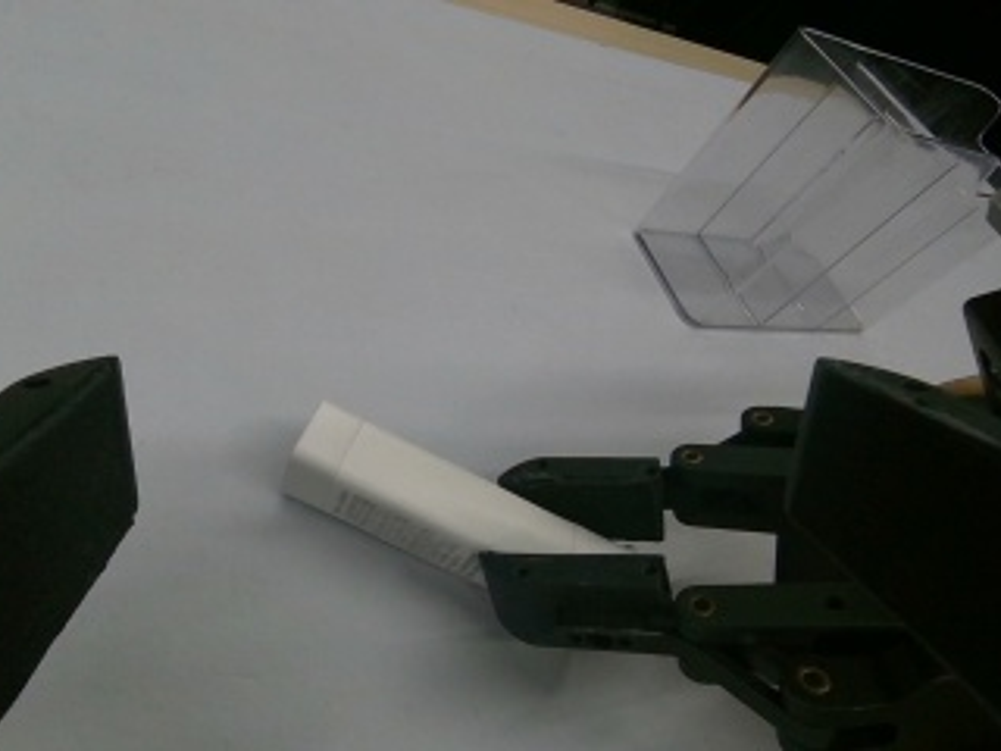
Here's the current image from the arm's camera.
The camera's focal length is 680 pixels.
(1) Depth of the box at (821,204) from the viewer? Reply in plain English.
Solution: It's 9.9in away.
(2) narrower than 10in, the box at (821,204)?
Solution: yep
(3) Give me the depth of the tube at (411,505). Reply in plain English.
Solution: Estimated at 6.5in.
